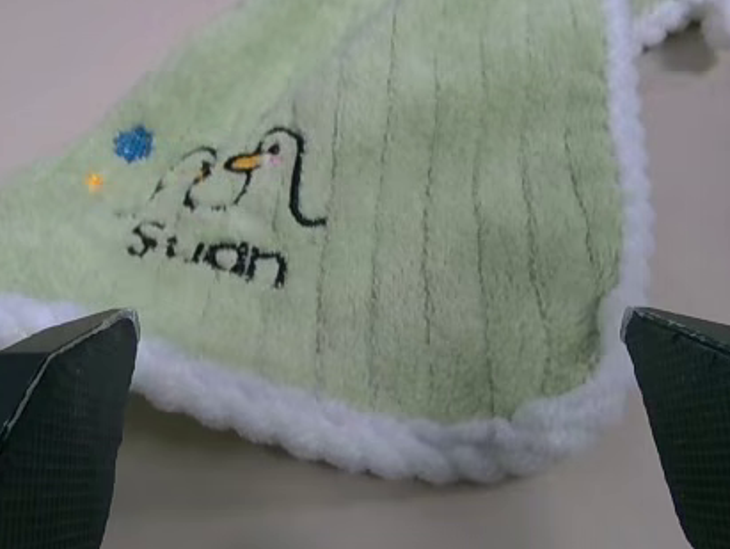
<question>What is the distance between the camera and the point at x=315, y=427? Use a full sentence.</question>
<answer>The distance from the camera to the point at x=315, y=427 comes out to 14.2 cm.</answer>
<question>Can you tell how far the point at x=425, y=358 is from the camera? Tell me briefly.</question>
<answer>The depth at the point at x=425, y=358 is 15.0 cm.</answer>
<question>I'd like to know which is nearer the camera: the point at x=73, y=205 or the point at x=398, y=414. Use a full sentence.</question>
<answer>Looking at the point at x=73, y=205 and the point at x=398, y=414, the camera sits closer to the point at x=398, y=414.</answer>
<question>Estimate the distance that separates the point at x=315, y=427 and the point at x=555, y=276. Use a full sentence.</question>
<answer>The actual distance between the point at x=315, y=427 and the point at x=555, y=276 is close to 6.3 cm.</answer>
<question>Guess how far the point at x=345, y=317 is from the lens. Tell me briefly.</question>
<answer>The depth at the point at x=345, y=317 is 15.8 cm.</answer>
<question>Could you estimate how far the point at x=606, y=203 is from the camera? Use a full sentence.</question>
<answer>The z-distance from the camera to the point at x=606, y=203 is 17.0 cm.</answer>
